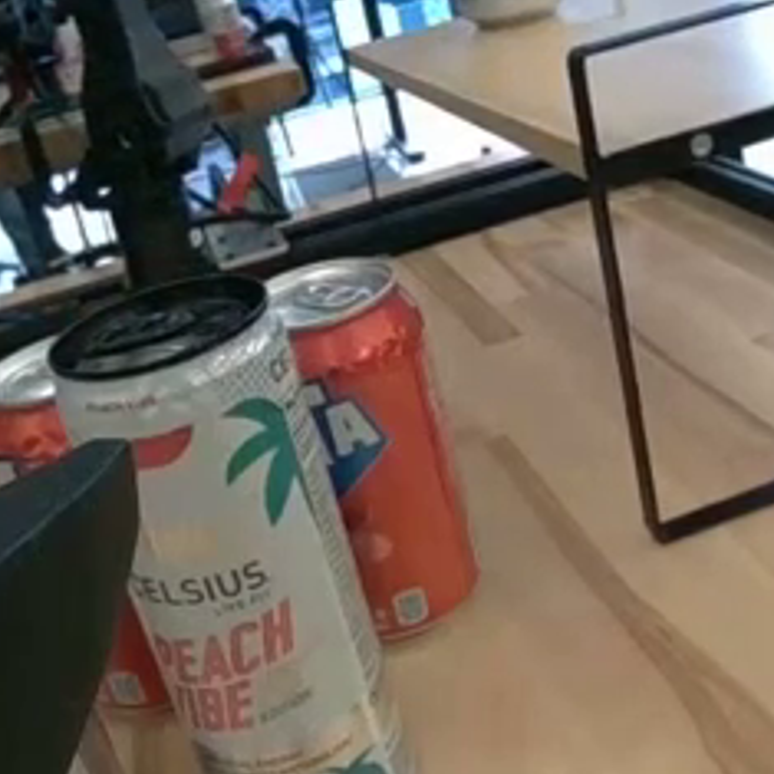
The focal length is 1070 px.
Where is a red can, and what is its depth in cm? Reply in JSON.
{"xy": [350, 317], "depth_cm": 32.9}
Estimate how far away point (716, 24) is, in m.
0.475
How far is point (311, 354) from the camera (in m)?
0.327
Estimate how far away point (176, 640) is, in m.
0.255
